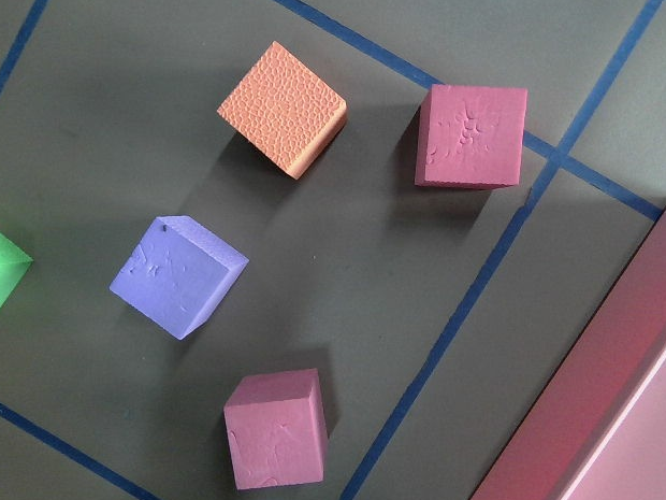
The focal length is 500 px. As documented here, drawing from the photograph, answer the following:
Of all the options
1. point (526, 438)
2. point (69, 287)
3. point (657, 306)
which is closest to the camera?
point (657, 306)

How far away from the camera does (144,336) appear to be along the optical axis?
395mm

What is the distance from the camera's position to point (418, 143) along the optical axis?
365mm

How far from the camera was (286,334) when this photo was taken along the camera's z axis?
1.275 ft

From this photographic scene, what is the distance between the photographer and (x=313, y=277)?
38.4 centimetres

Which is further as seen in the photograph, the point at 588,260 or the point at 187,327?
the point at 588,260

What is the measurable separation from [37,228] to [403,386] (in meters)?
0.31

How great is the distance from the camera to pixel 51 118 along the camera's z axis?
38.6 centimetres

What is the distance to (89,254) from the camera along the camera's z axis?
392 millimetres

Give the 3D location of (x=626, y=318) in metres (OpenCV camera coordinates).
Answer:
(0.195, 0.046, 0.329)

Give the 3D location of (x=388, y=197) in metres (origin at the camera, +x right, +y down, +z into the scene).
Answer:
(0.042, -0.040, 0.377)

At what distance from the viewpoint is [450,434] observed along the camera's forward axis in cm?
38.7

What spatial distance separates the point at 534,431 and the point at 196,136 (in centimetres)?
33.3

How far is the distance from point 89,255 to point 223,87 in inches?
6.62

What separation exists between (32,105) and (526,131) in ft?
1.24

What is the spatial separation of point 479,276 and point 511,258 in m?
0.03

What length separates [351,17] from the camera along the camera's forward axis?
369 millimetres

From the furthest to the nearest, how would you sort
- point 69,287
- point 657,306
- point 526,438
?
point 69,287 > point 526,438 > point 657,306

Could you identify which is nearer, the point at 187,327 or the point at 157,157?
the point at 187,327

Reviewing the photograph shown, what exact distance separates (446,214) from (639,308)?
0.14 metres

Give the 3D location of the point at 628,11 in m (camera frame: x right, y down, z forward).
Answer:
(0.216, -0.174, 0.358)

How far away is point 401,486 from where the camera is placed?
392 mm
